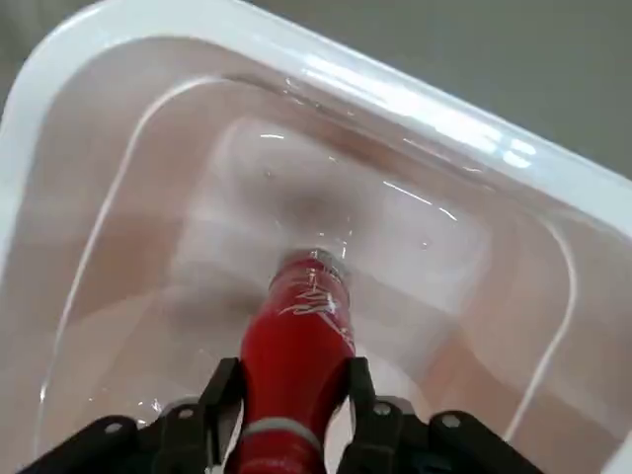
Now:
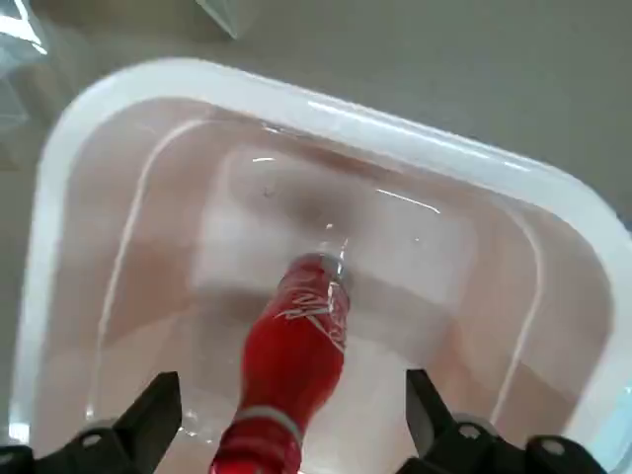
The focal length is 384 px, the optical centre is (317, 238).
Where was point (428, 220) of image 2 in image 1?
[439, 224]
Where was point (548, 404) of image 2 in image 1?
[576, 440]
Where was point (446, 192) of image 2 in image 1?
[463, 195]
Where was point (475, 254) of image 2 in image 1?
[485, 264]
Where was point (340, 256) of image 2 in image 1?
[341, 253]
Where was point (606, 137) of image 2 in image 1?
out of view
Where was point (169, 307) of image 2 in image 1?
[145, 292]
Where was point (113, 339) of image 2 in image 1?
[78, 324]
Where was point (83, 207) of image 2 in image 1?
[57, 164]
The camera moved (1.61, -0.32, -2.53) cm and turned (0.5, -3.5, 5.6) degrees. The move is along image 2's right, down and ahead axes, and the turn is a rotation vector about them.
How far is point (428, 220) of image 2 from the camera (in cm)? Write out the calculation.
Match in image 1: (439, 224)
Lens distortion: small
Without the rotation = (439, 224) rotated by (-0.5, 3.5, -5.6) degrees = (463, 214)
Parallax in x = 463 - 428 = 35 px
Pixels from centre = 463 - 317 = 146 px
Depth = (focal length · move right - pixels from centre · move ahead) / parallax = (384 · 1.61 - 146 · (-2.53)) / 35 = (618.24 - (-369.38)) / 35 = 987.62 / 35 = 28.2 cm
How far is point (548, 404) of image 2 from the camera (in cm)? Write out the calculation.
Match in image 1: (576, 440)
Lens distortion: small
Without the rotation = (576, 440) rotated by (-0.5, 3.5, -5.6) degrees = (633, 425)
Parallax in x = 633 - 548 = 85 px
Pixels from centre = 633 - 317 = 316 px
Depth = (focal length · move right - pixels from centre · move ahead) / parallax = (384 · 1.61 - 316 · (-2.53)) / 85 = (618.24 - (-799.48)) / 85 = 1417.72 / 85 = 16.7 cm
